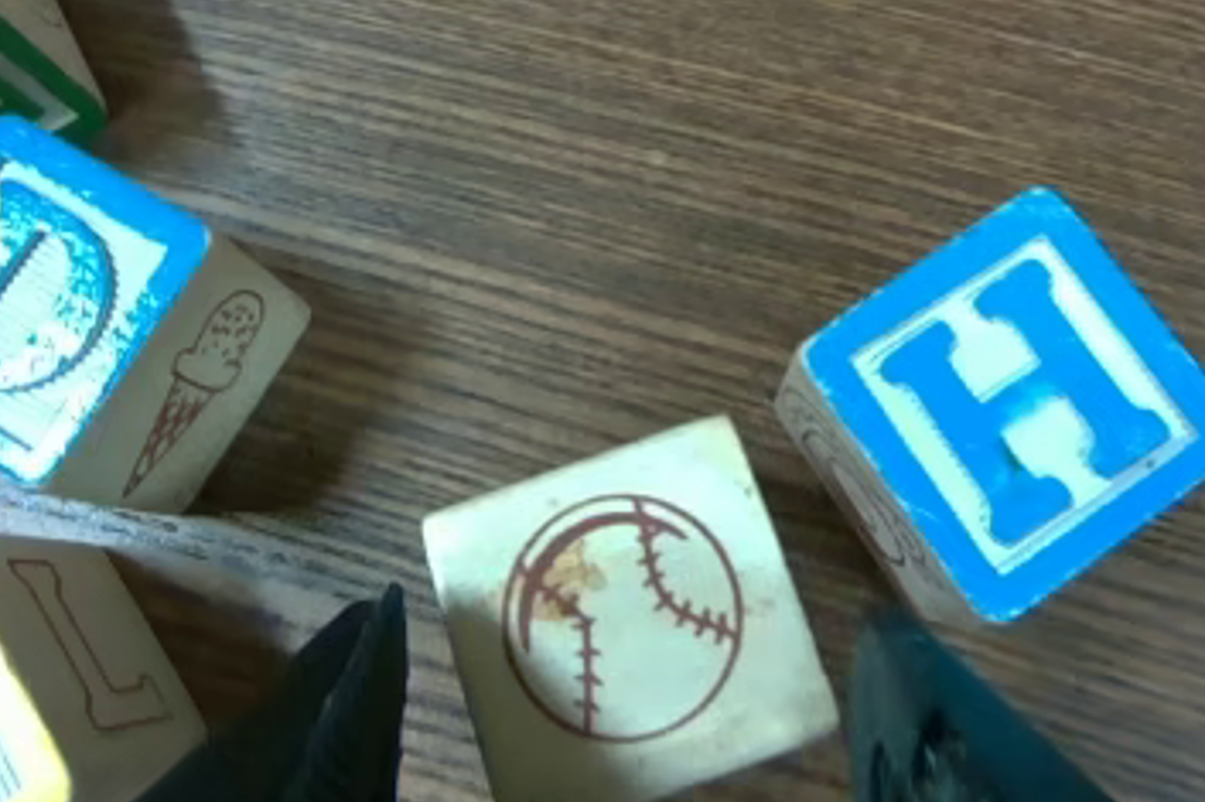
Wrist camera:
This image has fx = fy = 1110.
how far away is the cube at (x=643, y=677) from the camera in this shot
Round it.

9 cm

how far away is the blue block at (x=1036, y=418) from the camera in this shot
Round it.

10 cm

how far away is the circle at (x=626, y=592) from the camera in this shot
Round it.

10 cm

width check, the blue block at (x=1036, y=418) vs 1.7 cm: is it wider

yes

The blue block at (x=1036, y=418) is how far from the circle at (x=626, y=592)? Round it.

4 cm

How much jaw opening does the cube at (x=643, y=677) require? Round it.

3 cm

